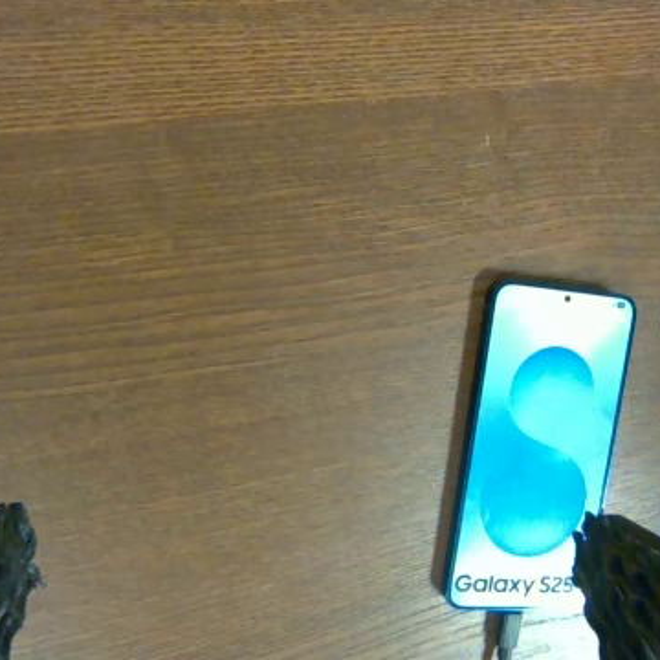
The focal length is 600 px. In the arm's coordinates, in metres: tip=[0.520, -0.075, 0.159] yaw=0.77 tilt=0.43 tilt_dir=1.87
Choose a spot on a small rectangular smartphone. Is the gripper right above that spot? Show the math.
Small rectangular smartphone: pixel (556, 345)
Spot straight below the gripper: (234, 380)
Error right in the image ~ 0.150 m
Error up in the image ~ 0.015 m
Image right, in the arm's axes = (cos(yaw), sin(yaw)) = (cos(0.77), sin(0.77)) = (0.718, 0.696)
Image up, in the arm's axes = (-sin(yaw), cos(yaw)) = (-0.696, 0.718)
Move = error right * image right + error up * image up = 0.150 * (0.718, 0.696) + 0.015 * (-0.696, 0.718) = (0.097, 0.115) m
Target = tip + move = (0.520, -0.075) + (0.097, 0.115) = (0.617, 0.040) m
Length of the move = sqrt(0.097**2 + 0.115**2) = 0.150 m
Lined up (within 0.02 m)? 0.150 >= 0.02, so no
